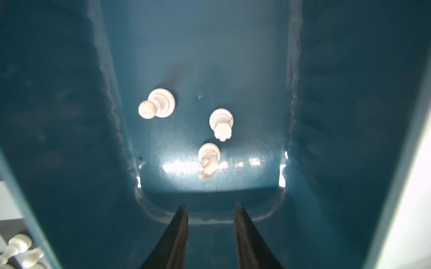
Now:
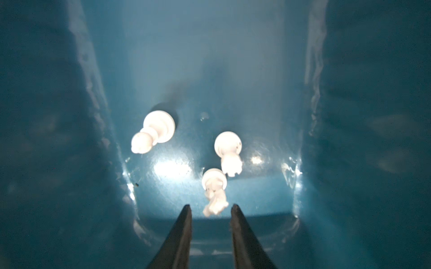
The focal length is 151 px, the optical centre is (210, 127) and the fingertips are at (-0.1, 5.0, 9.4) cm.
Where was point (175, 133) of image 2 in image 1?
[175, 110]
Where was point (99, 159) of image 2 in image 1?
[108, 130]
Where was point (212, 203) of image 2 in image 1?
[206, 167]
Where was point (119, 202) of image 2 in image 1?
[124, 173]
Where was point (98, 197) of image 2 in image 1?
[107, 164]
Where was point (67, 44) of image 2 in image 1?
[84, 28]
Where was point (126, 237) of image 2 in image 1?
[130, 207]
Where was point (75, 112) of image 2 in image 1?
[89, 86]
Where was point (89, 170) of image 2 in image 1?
[100, 138]
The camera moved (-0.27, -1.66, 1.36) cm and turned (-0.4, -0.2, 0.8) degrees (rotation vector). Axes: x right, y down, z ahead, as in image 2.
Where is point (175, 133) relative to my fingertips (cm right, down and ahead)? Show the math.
Match in image 1: (175, 110)
Lens distortion: small, but non-square pixels can throw off triangulation
Estimated depth ≈ 10.3 cm
Right of the camera = (x − centre x) × depth / focal length = (175 − 210) × 10.3 / 151 = -2.4 cm
Down from the camera = (y − centre y) × depth / focal length = (133 − 127) × 10.3 / 151 = 0.4 cm
From the fingertips = (right, down, depth) − fingertips = (-2.4, 0.4, 10.3) − (-0.1, 5.0, 9.4) = (-2.3, -4.6, 0.9) cm
Would the fingertips close on that exact spot? no
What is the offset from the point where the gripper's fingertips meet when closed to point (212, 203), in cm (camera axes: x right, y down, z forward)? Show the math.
Match in image 1: (206, 167)
Lens distortion: small
With the camera's turn undone = (206, 167) rotated by (0.4, 0.2, -0.8) degrees = (207, 166)
Parallax in y = 166 − 203 = -37 px
Pixels from centre = 166 − 127 = 39 px
Depth = (focal length × move down − pixels from centre × move ahead) / parallax = (151 × (-1.66) − 39 × 1.36) / (-37) = (-250.66 − 53.04) / (-37) = -303.7 / (-37) = 8.2 cm
Right of the camera ≈ 0.1 cm
Down from the camera ≈ 3.9 cm
From the fingertips = (right, down, depth) − fingertips = (0.1, 3.9, 8.2) − (-0.1, 5.0, 9.4) = (0.2, -1.1, -1.2) cm
Would the fingertips close on that exact spot? maybe
